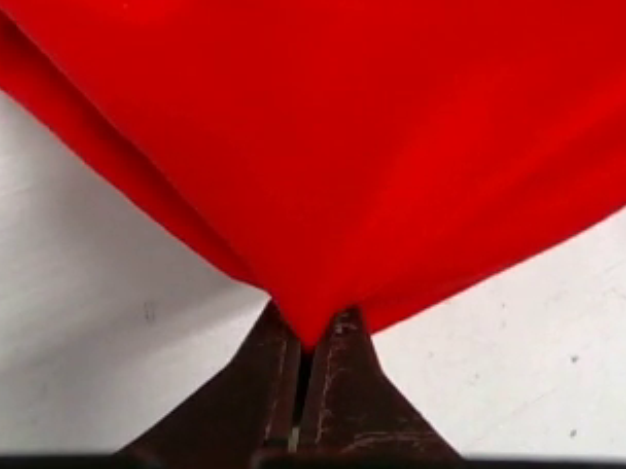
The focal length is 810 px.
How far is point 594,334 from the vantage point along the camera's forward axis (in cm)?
34.8

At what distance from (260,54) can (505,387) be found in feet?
0.572

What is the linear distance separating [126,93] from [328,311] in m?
0.120

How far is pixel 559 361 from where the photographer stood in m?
0.342

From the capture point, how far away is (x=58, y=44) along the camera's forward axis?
22.5 cm

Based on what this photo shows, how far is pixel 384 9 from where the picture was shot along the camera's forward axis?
0.838 feet

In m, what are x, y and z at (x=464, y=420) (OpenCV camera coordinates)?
(0.061, 0.075, 0.325)

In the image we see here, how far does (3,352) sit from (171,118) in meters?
0.087

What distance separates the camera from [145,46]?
236 mm

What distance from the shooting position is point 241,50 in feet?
0.801

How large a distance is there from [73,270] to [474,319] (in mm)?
155

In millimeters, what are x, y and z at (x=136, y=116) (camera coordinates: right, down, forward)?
(-49, -34, 231)

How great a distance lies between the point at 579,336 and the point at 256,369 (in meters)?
0.268

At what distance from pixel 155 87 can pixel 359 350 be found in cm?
14.3

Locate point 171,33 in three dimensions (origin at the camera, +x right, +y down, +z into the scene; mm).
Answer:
(-41, -59, 239)

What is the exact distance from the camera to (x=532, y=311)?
1.086 feet

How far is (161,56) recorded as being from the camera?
23.7 centimetres

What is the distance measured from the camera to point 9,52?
22.7 centimetres
